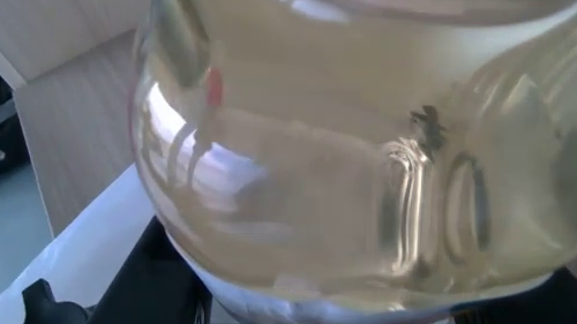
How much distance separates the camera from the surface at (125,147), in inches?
Maybe 15.2 in.

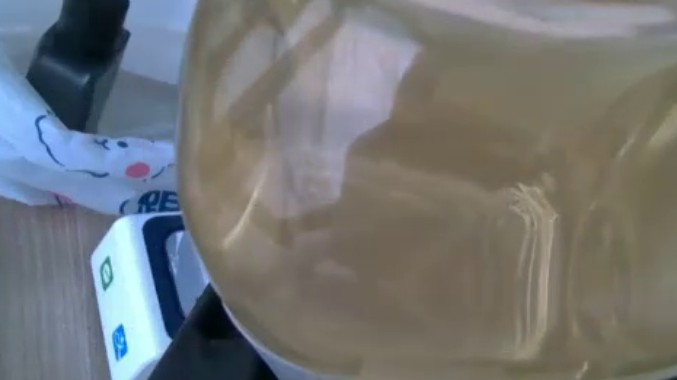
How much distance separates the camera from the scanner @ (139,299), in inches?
Maybe 10.7 in.

